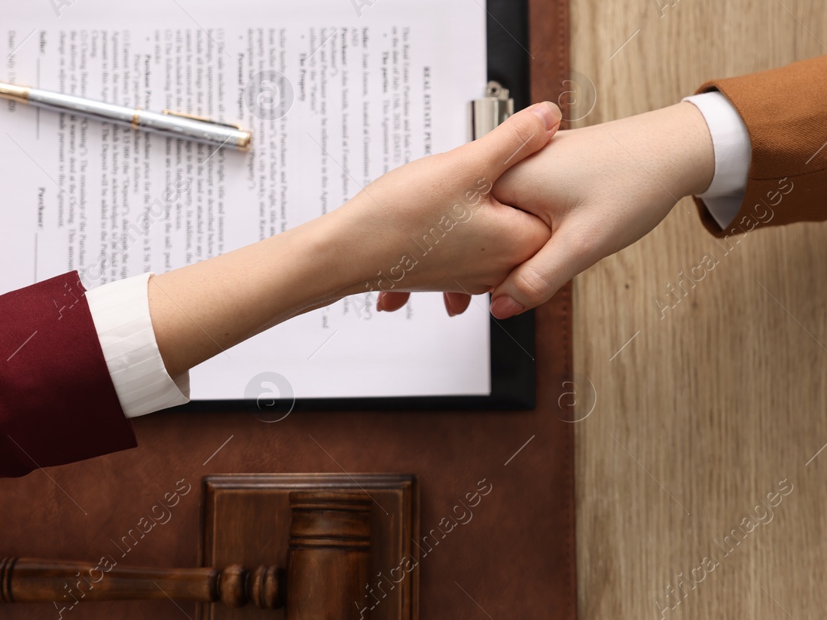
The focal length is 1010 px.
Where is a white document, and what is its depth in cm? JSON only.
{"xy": [178, 190], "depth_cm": 52.1}
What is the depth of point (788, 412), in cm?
52.3
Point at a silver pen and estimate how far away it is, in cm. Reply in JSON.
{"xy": [134, 116], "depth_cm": 51.6}
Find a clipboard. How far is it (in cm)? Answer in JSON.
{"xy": [482, 121], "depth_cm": 50.6}
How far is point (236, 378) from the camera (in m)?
0.513
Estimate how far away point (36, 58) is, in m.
0.526
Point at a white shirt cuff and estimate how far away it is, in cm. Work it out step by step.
Pixel: (134, 347)
Edge pixels: (110, 284), (158, 410)
Size in the image = sqrt((158 - 110)^2 + (410 - 284)^2) = 135 px
Real size ≈ 5.6 cm
Distance from the camera = focal length * real size / size in the image = 1010 * 5.6 / 135 = 41.9 cm
